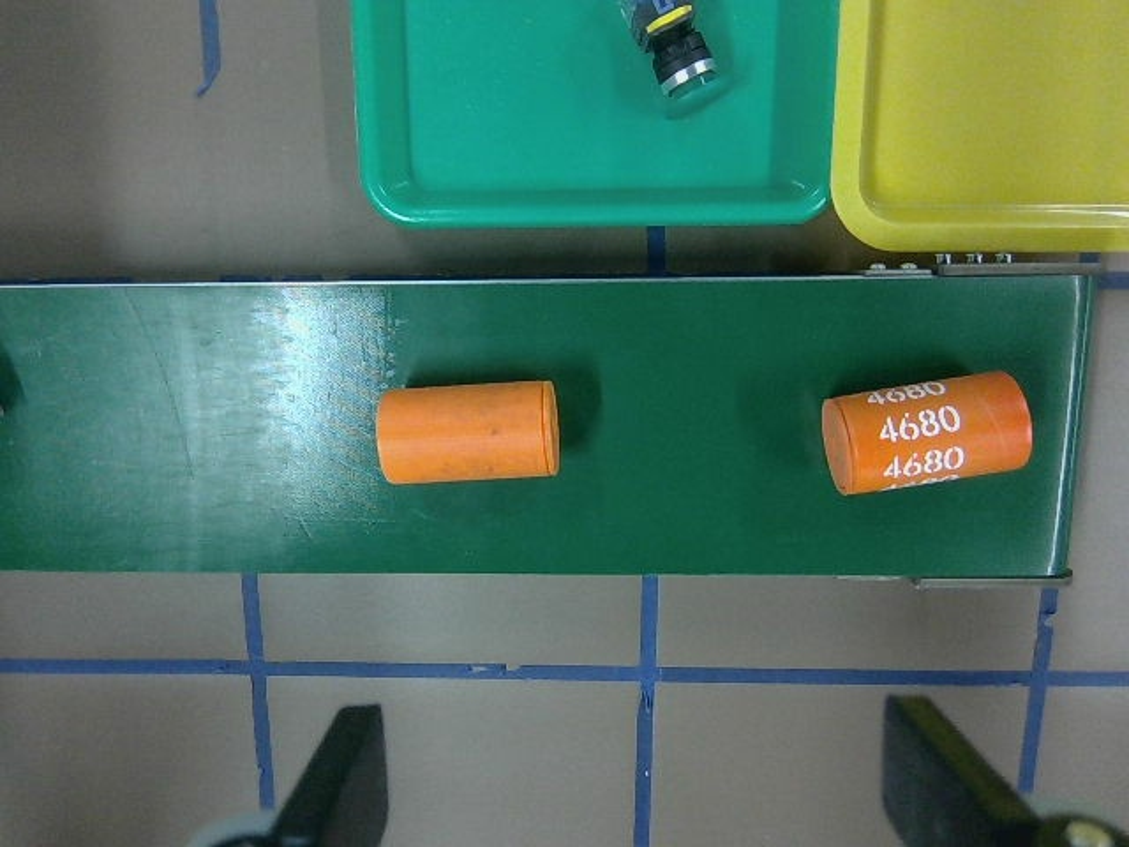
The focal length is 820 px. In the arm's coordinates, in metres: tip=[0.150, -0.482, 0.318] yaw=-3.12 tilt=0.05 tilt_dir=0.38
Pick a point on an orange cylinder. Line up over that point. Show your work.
Orange cylinder: pixel (962, 427)
Going straight down, the gripper lands at: (614, 473)
Offset right in the image ≈ 0.158 m
Offset up in the image ≈ 0.025 m
Image right, in the arm's axes = (cos(yaw), sin(yaw)) = (cos(-3.12), sin(-3.12)) = (-1.000, -0.022)
Image up, in the arm's axes = (-sin(yaw), cos(yaw)) = (0.022, -1.000)
Move = offset right * image right + offset up * image up = 0.158 * (-1.000, -0.022) + 0.025 * (0.022, -1.000) = (-0.157, -0.028) m
Target = tip + move = (0.150, -0.482) + (-0.157, -0.028) = (-0.007, -0.510) m
Distance to move = sqrt((-0.157)^2 + (-0.028)^2) = 0.159 m
Lined up before moving (within 0.02 m)? 0.159 >= 0.02, so no
